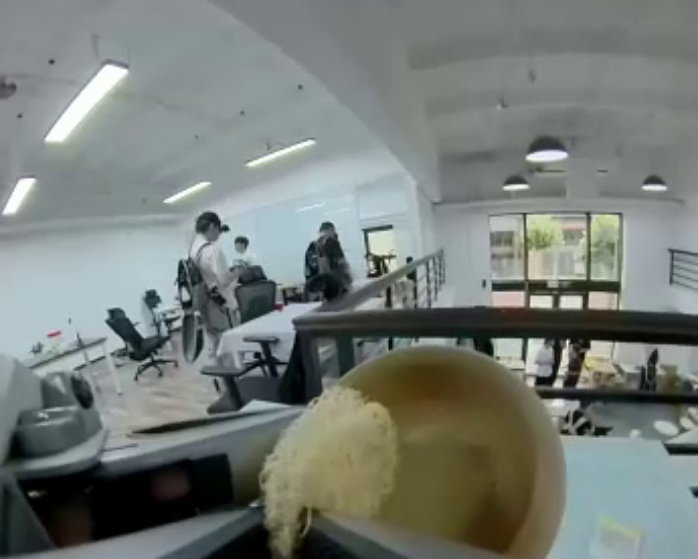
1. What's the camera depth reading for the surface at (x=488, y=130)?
~5.6 m
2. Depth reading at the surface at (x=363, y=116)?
~2.2 m
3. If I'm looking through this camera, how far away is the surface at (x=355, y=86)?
~1.8 m
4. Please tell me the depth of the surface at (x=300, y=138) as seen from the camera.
~5.2 m
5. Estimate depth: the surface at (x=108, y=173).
~4.7 m
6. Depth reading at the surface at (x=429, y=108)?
~4.9 m
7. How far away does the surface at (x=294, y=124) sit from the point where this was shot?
~5.2 m
